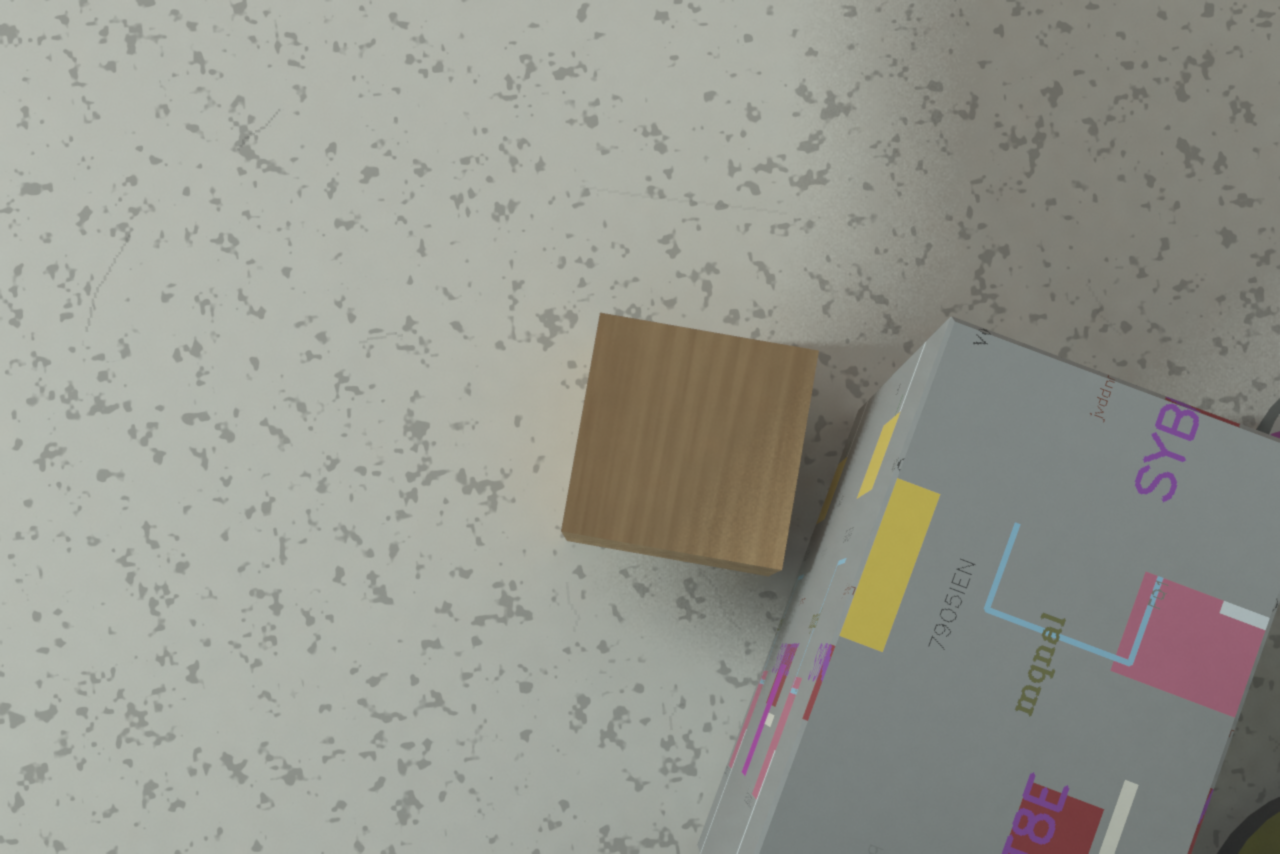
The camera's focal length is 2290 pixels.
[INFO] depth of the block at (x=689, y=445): 47.6 centimeters
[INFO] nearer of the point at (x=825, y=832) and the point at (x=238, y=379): the point at (x=825, y=832)
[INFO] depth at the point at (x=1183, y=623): 36.6 centimeters
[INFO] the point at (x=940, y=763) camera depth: 36.4 centimeters
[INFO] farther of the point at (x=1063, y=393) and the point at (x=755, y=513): the point at (x=755, y=513)
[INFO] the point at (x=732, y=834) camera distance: 42.1 centimeters
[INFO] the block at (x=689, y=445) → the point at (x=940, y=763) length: 12.8 centimeters
